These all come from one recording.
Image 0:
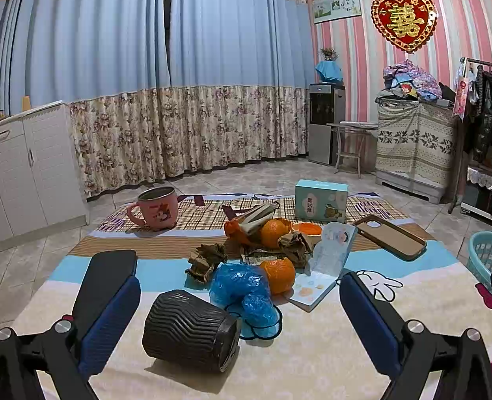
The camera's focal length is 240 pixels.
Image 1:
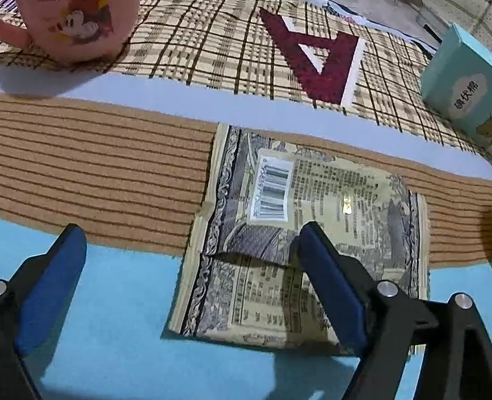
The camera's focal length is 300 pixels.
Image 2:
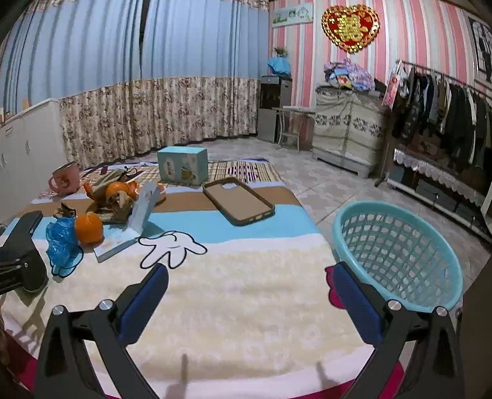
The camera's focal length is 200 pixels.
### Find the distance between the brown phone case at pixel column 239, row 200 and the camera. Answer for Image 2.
approximately 0.35 m

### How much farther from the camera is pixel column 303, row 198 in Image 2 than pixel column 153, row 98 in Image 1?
1.24 m

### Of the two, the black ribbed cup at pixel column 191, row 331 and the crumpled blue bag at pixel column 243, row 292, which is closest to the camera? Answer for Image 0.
the black ribbed cup

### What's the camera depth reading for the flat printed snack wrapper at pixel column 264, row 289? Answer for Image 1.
approximately 0.12 m

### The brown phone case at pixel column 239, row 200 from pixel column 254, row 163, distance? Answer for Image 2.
approximately 0.22 m

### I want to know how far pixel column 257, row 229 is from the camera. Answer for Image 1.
approximately 0.13 m

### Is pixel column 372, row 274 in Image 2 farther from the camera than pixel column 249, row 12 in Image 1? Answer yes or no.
yes

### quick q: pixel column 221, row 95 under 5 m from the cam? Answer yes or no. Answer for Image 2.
yes

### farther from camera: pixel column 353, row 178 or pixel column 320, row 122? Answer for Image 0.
pixel column 320, row 122

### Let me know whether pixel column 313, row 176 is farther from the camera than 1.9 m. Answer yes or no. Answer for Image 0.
yes

